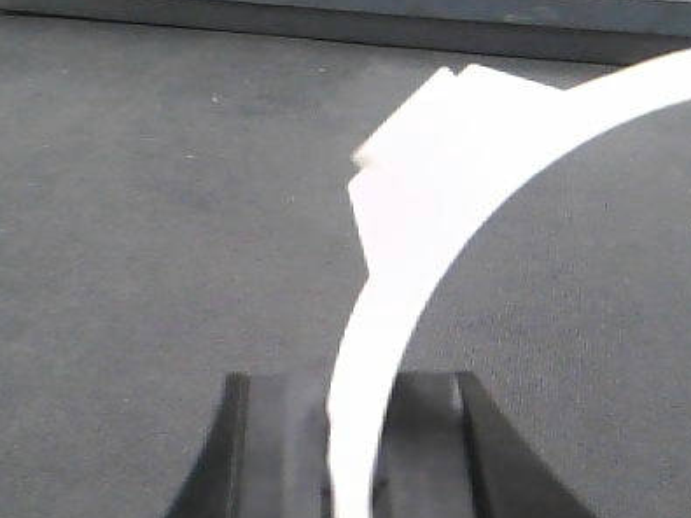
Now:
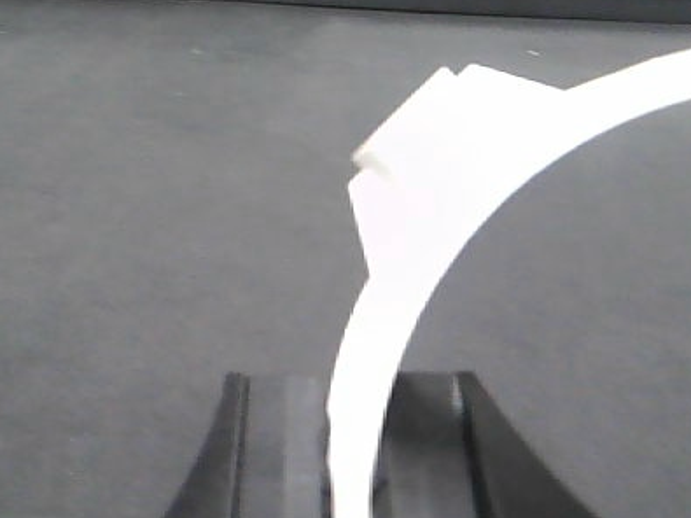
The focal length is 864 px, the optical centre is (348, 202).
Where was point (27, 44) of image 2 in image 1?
[27, 85]
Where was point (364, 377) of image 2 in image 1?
moved
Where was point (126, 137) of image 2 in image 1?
[122, 215]
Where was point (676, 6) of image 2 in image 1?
out of view
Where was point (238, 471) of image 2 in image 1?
on the gripper
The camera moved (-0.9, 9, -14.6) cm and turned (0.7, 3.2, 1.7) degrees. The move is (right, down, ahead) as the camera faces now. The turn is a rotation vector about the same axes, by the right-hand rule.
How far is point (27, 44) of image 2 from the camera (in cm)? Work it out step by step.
Match in image 1: (27, 85)
Lens distortion: small
With the camera's turn undone = (27, 85) rotated by (-0.7, -3.2, -1.7) degrees = (-32, 104)
Parallax in y = 104 - 44 = 60 px
Pixels from centre = 104 - 202 = -98 px
Depth = (focal length * move down - pixels from centre * move ahead) / parallax = (864 * 9 - (-98) * (-14.6)) / 60 = (7776 - 1430.8) / 60 = 6345.2 / 60 = 105.8 cm
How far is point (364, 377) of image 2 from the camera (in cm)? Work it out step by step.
Match in image 1: it moved, so can't triangulate
Depth ≈ 10.2 cm
